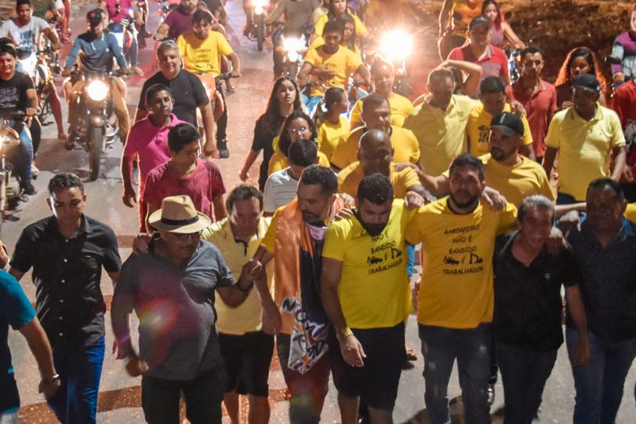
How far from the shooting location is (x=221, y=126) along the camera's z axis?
13.1 meters

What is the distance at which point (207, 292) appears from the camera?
20.1ft

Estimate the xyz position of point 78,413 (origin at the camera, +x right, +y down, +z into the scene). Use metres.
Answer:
(-1.21, 1.02, 6.15)

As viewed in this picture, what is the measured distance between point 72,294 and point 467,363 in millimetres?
2046

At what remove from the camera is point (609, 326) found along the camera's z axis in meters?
6.35

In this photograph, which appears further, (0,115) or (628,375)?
(0,115)

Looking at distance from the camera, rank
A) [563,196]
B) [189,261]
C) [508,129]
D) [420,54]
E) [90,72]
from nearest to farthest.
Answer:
[189,261] < [508,129] < [563,196] < [90,72] < [420,54]

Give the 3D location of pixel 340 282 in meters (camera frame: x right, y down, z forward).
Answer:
(0.11, 0.35, 6.11)

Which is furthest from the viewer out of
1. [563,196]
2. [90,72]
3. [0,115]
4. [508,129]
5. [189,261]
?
[90,72]

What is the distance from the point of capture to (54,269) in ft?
20.0

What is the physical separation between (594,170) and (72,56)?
6928mm

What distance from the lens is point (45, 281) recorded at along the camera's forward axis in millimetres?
6109

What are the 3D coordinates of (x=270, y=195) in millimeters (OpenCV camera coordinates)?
(-293, -105, 7576)

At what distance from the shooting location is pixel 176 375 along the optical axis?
6.05 metres

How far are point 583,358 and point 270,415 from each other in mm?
1955

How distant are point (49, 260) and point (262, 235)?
1150mm

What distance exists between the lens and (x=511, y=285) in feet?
20.3

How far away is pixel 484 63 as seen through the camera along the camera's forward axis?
1168 cm

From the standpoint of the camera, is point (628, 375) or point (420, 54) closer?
point (628, 375)

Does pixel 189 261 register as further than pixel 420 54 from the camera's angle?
No

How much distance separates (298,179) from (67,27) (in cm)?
1660

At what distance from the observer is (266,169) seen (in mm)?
9120

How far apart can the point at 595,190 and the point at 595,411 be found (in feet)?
3.84
